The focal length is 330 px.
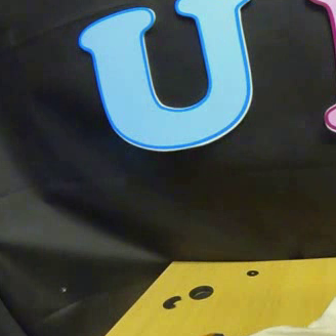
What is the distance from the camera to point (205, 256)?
2.376ft

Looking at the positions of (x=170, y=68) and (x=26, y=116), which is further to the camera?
(x=26, y=116)

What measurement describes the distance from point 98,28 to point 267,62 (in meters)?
0.330

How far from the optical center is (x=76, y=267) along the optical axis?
2.643 ft

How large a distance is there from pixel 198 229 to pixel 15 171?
1.626 feet

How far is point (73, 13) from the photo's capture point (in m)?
0.587

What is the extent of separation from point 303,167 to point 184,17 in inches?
14.53

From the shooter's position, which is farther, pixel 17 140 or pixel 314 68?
pixel 17 140

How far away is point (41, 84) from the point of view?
66.6 centimetres

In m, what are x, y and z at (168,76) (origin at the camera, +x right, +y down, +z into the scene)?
(-0.008, -0.179, 0.557)

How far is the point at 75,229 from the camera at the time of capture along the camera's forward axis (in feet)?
2.623

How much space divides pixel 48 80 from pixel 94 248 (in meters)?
0.457

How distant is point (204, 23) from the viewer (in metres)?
0.503

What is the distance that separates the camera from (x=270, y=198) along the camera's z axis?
23.23 inches

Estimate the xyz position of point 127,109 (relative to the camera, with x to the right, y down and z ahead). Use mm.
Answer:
(-80, -123, 606)

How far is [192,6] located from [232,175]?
35.5 cm

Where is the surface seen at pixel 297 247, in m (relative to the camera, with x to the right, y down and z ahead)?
(0.262, 0.188, 0.619)

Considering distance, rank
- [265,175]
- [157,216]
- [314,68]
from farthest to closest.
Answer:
1. [157,216]
2. [265,175]
3. [314,68]

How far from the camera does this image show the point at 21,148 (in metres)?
0.755

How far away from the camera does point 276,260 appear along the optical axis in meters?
0.660

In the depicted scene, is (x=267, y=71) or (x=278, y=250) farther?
(x=278, y=250)

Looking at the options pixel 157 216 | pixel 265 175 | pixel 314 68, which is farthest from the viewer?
pixel 157 216

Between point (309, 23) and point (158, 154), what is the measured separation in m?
0.379
